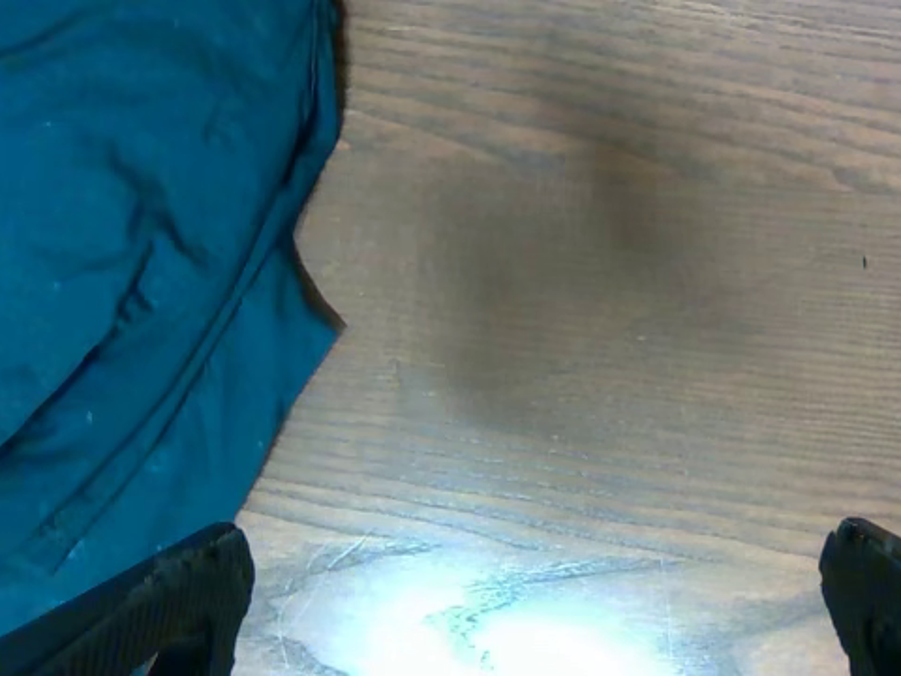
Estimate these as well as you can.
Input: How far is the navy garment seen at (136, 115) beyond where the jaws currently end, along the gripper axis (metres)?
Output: approx. 0.184 metres
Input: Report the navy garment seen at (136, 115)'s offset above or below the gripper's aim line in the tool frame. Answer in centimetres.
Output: up: 4.6 centimetres
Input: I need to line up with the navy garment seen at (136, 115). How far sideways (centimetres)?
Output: left: 16.0 centimetres
